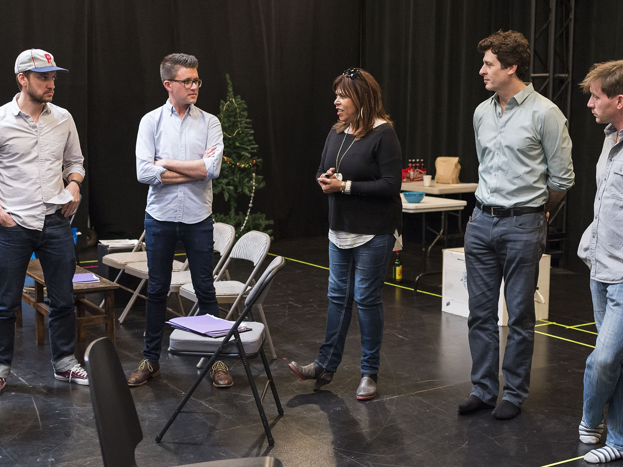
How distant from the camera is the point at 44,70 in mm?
4222

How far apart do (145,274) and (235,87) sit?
16.8 feet

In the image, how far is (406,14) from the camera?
10456mm

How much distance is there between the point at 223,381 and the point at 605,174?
2.27 metres

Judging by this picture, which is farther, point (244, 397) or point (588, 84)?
point (244, 397)

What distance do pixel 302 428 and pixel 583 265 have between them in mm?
5200

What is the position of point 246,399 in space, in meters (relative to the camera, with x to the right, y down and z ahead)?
(-0.33, 0.85, 4.39)

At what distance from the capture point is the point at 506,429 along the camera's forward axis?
12.9 ft

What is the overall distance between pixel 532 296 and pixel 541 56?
5329 millimetres

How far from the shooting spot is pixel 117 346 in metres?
5.42

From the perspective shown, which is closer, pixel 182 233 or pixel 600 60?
pixel 182 233

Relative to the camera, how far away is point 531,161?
12.7 ft

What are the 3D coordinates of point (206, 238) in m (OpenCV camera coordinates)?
(-0.55, 0.03, 4.52)

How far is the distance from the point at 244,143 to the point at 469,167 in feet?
8.53

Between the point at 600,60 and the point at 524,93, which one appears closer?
the point at 524,93

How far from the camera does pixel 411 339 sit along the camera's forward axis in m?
5.64

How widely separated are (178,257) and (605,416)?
5301 mm

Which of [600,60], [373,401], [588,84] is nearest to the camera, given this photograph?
[588,84]

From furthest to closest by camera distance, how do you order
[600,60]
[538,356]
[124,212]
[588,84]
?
[124,212] > [600,60] > [538,356] > [588,84]

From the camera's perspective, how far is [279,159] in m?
10.7

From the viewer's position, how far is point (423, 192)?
28.4 feet

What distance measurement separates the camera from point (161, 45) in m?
9.73

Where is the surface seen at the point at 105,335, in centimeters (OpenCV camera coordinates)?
(-133, 66, 558)
